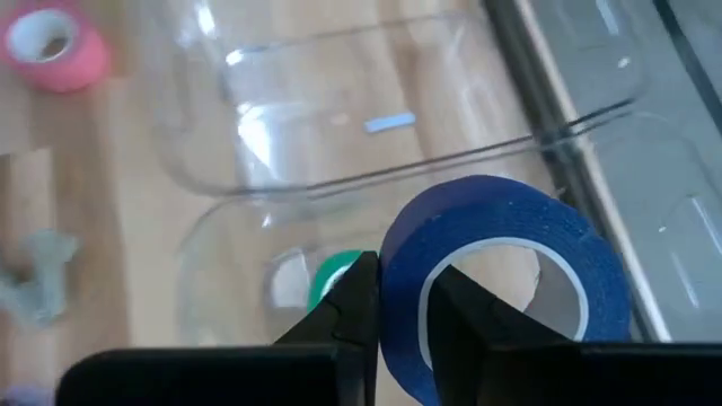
| camera-to-point at (562, 311) distance | 0.099 m |
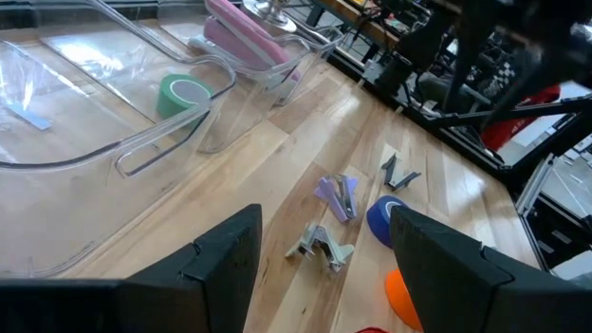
| camera-to-point at (577, 145) distance | 0.663 m |
